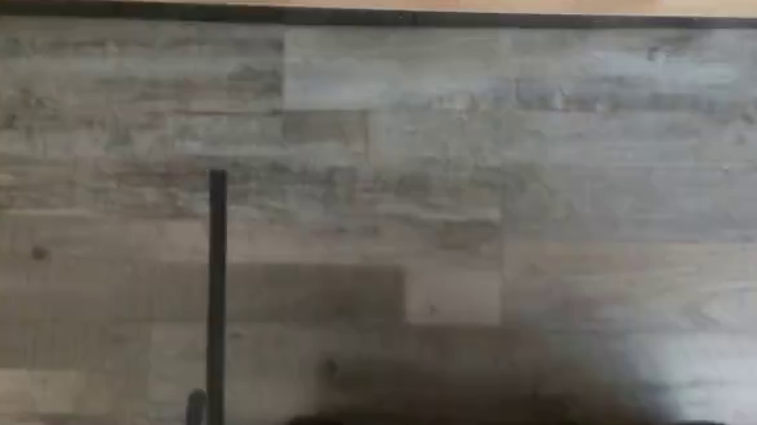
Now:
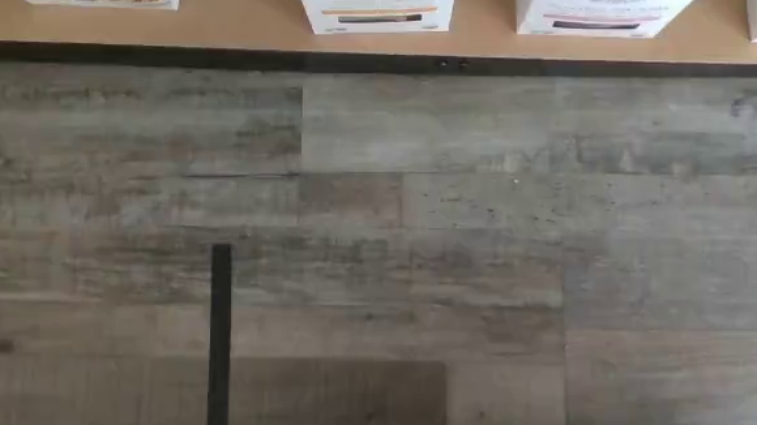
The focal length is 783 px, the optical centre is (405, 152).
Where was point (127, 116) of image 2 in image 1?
[137, 63]
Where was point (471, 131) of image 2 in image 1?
[427, 75]
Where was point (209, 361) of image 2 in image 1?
[208, 266]
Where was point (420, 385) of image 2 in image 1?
[382, 285]
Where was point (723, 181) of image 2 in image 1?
[640, 117]
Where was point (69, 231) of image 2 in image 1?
[91, 159]
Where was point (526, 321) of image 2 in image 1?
[471, 233]
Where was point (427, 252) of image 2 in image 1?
[389, 176]
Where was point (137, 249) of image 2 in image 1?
[147, 174]
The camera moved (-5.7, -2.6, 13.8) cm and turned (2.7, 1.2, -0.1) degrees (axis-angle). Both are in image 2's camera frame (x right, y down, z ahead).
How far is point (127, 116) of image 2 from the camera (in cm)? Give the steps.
Same point in image 1: (137, 63)
Lens distortion: small
Without the rotation = (137, 63) rotated by (-2.7, -1.2, 0.1) degrees = (120, 99)
Disparity in y = 99 - 116 = -17 px
Pixels from centre = 99 - 152 = -53 px
Depth = (focal length * move down - pixels from centre * move ahead) / disparity = (783 * (-2.6) - (-53) * 13.8) / (-17) = (-2035.8 - (-731.4)) / (-17) = -1304.4 / (-17) = 76.7 cm
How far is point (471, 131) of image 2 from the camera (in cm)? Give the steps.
Same point in image 1: (427, 75)
Lens distortion: small
Without the rotation = (427, 75) rotated by (-2.7, -1.2, 0.1) degrees = (411, 112)
Disparity in x = 411 - 471 = -60 px
Pixels from centre = 411 - 405 = 6 px
Depth = (focal length * move right - pixels from centre * move ahead) / disparity = (783 * (-5.7) - 6 * 13.8) / (-60) = (-4463.1 - 82.8) / (-60) = -4545.9 / (-60) = 75.8 cm
